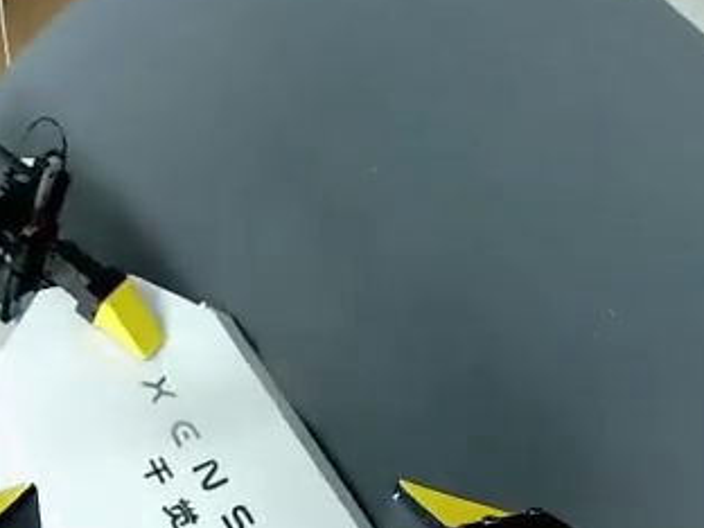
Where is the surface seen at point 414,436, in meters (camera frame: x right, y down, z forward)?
(0.042, 0.104, 0.280)

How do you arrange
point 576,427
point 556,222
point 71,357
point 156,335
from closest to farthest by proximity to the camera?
point 71,357 → point 156,335 → point 576,427 → point 556,222

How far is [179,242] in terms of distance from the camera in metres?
0.348

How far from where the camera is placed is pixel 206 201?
0.353 metres

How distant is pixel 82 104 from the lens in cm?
42.1

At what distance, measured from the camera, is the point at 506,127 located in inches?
13.07

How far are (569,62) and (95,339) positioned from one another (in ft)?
1.309

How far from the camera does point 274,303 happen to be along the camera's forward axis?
1.051 feet

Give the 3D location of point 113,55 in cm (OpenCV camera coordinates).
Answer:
(-23.8, -23.6, 43.4)

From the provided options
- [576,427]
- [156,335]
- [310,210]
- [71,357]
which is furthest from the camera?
[310,210]

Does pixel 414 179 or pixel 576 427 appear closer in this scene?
pixel 576 427

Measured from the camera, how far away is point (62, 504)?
15.2cm

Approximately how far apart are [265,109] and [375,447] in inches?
10.57

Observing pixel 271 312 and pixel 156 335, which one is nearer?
pixel 156 335

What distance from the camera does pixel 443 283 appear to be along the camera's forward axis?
0.306 meters

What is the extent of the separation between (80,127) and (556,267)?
1.447ft

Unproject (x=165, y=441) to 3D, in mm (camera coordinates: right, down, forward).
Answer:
(-87, 85, 204)

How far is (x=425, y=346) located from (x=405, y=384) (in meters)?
0.027

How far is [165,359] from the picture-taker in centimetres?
23.7

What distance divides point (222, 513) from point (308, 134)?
27.1cm

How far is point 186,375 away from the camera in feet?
0.783

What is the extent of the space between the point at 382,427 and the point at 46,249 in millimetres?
225

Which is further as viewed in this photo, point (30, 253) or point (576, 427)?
point (576, 427)
